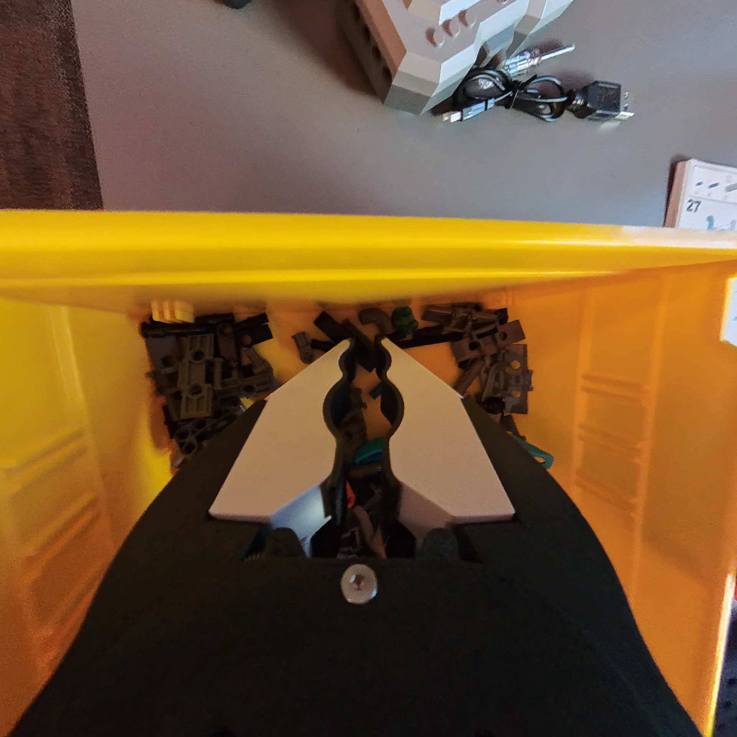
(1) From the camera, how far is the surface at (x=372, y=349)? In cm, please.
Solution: 16.0cm
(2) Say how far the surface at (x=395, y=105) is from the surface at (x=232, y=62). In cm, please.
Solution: 7.3cm
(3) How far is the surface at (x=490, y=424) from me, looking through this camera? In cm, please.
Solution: 8.6cm
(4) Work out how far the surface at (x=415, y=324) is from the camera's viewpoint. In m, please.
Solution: 0.164m
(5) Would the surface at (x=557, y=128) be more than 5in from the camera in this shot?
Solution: Yes
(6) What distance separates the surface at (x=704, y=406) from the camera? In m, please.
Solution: 0.103m
